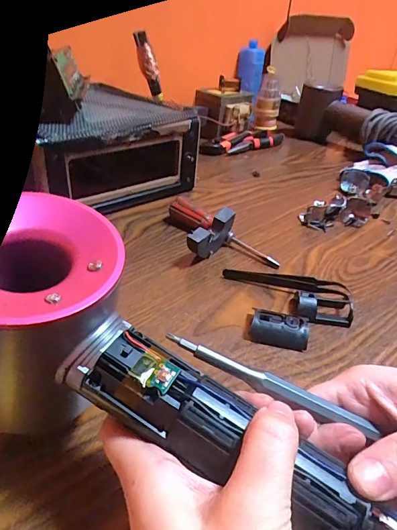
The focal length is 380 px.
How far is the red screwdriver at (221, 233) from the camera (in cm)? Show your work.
Opposite edges: (170, 204), (279, 267)
Physical size parallel to the image plane ≈ 13.2 cm
Size in the image = √((279 - 170)² + (267 - 204)²) = 126 px
Distance = focal length × physical size / size in the image = 380 × 13.2 / 126 = 39.8 cm
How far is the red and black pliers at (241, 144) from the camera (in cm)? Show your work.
Opposite edges: (199, 147), (283, 138)
Physical size parallel to the image plane ≈ 15.0 cm
Size in the image = √((283 - 199)² + (147 - 138)²) = 84 px
Distance = focal length × physical size / size in the image = 380 × 15.0 / 84 = 67.9 cm
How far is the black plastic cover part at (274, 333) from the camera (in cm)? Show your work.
Opposite edges: (246, 327), (308, 339)
Physical size parallel to the image plane ≈ 4.9 cm
Size in the image = √((308 - 246)² + (339 - 327)²) = 63 px
Distance = focal length × physical size / size in the image = 380 × 4.9 / 63 = 29.6 cm
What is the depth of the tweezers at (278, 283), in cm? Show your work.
Opposite edges: (223, 271), (349, 291)
Physical size parallel to the image plane ≈ 11.6 cm
Size in the image = √((349 - 223)² + (291 - 271)²) = 128 px
Distance = focal length × physical size / size in the image = 380 × 11.6 / 128 = 34.4 cm
